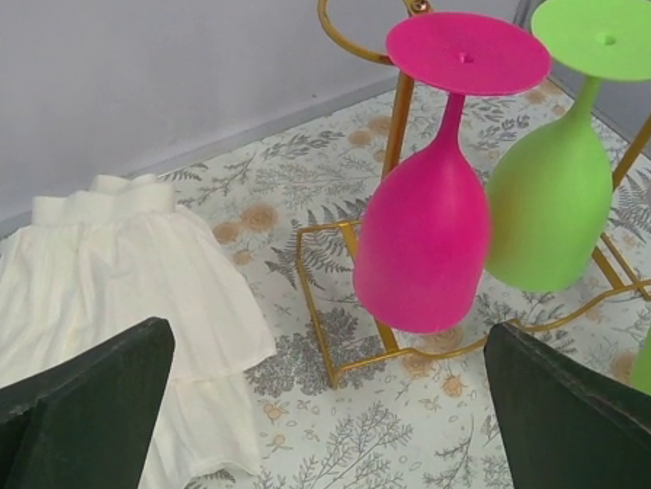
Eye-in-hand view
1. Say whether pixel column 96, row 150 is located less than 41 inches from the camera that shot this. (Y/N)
Y
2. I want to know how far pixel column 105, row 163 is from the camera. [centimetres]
66.5 centimetres, roughly.
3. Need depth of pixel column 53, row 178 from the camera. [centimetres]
Its depth is about 64.2 centimetres.
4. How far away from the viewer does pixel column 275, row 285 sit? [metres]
Estimated at 0.581 metres.
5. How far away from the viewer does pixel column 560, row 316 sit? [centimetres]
Pixel column 560, row 316 sits about 56.1 centimetres away.
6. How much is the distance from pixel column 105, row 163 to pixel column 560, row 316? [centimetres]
Roughly 53.1 centimetres in a straight line.
